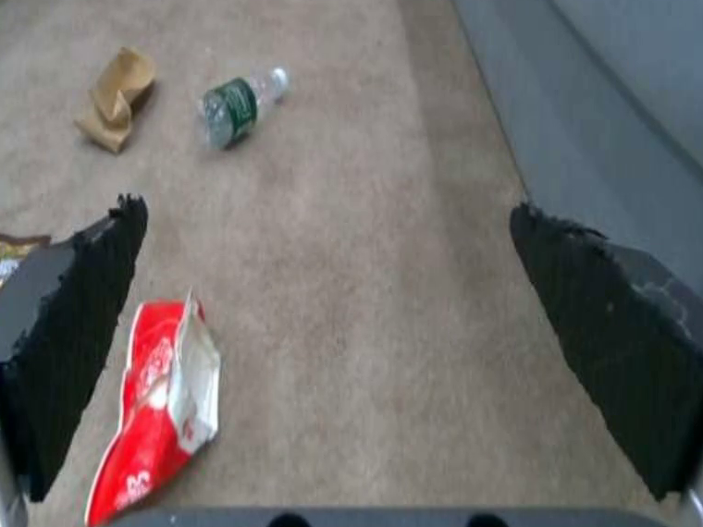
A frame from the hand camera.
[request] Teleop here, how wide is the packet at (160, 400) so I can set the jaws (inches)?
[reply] 3.4 inches
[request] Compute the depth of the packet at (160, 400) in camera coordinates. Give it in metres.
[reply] 0.363 metres
